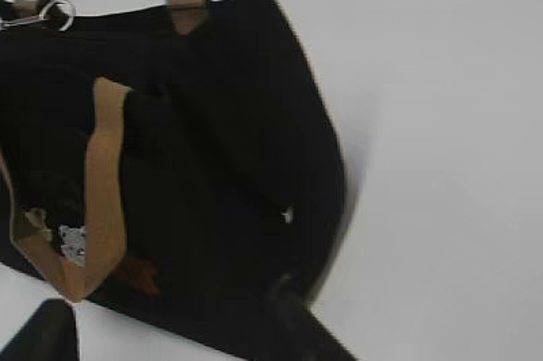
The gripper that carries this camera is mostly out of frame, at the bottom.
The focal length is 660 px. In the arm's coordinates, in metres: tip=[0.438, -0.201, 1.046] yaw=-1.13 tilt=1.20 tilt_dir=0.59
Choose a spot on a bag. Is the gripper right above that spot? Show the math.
Bag: at (214, 156)
Going straight down, the gripper lands: below the image
Gap right in the image: about -0.022 m
Gap up in the image: about 0.217 m
Image right, in the arm's axes = (cos(yaw), sin(yaw)) = (cos(-1.13), sin(-1.13)) = (0.427, -0.904)
Image up, in the arm's axes = (-sin(yaw), cos(yaw)) = (0.904, 0.427)
Move = gap right * image right + gap up * image up = -0.022 * (0.427, -0.904) + 0.217 * (0.904, 0.427) = (0.187, 0.113) m
Goal = tip + move = (0.438, -0.201) + (0.187, 0.113) = (0.625, -0.088) m
Length of the move = sqrt(0.187^2 + 0.113^2) = 0.218 m
Lined up (within 0.02 m)? 0.218 >= 0.02, so no
